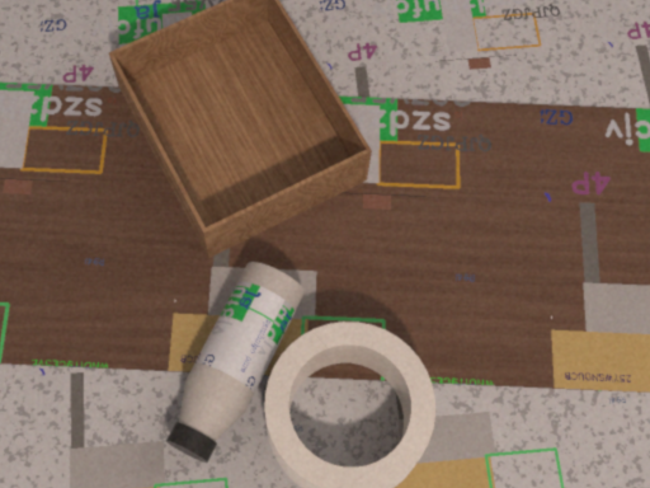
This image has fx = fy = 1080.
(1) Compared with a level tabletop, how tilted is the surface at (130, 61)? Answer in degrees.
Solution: 90
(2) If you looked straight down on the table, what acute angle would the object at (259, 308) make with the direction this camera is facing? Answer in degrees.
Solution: 21
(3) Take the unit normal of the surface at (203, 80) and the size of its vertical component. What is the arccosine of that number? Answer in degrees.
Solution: 0
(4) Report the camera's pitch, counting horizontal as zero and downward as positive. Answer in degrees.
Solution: 70
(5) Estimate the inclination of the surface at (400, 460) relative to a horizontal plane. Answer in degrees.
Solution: 0
